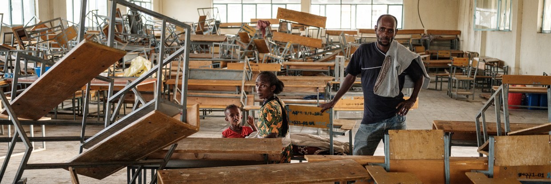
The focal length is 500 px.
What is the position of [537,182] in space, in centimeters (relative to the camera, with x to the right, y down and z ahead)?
(140, 48, 267)

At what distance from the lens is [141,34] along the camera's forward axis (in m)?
10.5

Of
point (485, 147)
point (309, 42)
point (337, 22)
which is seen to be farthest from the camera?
point (337, 22)

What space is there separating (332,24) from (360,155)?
18.9m

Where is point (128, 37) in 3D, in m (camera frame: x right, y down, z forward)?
(-3.14, -1.15, 10.65)

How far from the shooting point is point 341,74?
728 centimetres

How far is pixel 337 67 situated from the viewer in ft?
26.7

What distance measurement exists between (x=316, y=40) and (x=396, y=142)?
792 cm

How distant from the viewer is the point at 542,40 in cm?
1048

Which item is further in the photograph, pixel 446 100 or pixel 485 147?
pixel 446 100

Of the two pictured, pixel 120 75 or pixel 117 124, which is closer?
pixel 117 124

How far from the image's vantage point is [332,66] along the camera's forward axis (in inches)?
380

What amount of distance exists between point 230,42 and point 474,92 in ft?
18.7

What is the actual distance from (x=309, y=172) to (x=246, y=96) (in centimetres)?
418

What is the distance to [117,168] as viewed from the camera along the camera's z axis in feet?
8.57

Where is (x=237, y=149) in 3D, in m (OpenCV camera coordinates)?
(-0.21, 0.32, 2.78)

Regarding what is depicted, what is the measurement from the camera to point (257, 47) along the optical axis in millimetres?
10320

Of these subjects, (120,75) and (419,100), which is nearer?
(120,75)

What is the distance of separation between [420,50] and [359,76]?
10025 mm

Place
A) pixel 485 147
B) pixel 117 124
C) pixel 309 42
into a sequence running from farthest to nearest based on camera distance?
pixel 309 42 → pixel 485 147 → pixel 117 124

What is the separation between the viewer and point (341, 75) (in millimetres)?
7281

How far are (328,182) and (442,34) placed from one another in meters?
17.9

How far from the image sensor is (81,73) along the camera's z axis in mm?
2143
